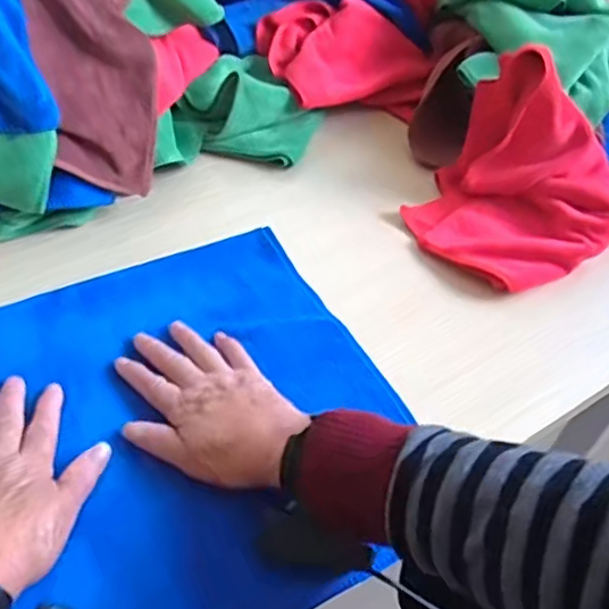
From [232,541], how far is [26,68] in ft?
1.351

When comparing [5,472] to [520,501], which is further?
[5,472]

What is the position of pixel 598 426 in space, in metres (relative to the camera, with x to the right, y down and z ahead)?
(0.427, 0.177, 0.935)

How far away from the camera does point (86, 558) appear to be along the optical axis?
0.395m

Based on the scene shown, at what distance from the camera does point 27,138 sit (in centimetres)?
54.8

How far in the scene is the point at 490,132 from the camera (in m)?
0.664

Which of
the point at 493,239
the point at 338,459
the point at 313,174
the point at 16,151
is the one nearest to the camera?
the point at 338,459

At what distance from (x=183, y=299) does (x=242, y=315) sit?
0.176 feet

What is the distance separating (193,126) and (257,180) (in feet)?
0.312

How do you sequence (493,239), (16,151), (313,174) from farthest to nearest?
(313,174), (493,239), (16,151)

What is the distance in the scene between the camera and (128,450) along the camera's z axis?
452mm

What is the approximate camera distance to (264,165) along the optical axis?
0.717 metres

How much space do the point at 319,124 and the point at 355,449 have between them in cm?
51.8

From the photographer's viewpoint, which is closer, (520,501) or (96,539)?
(520,501)

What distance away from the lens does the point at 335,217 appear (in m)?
0.683

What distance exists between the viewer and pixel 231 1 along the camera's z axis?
2.674ft

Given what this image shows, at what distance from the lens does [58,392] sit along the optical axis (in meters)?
0.480

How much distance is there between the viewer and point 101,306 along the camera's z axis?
54.4 cm

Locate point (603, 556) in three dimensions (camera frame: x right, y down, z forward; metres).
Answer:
(0.125, 0.105, 0.268)

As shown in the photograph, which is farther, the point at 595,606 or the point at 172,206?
the point at 172,206

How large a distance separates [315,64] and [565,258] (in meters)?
0.377

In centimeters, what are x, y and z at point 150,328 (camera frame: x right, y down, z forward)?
(-12.7, 2.0, 53.2)

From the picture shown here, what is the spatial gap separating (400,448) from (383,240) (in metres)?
0.335
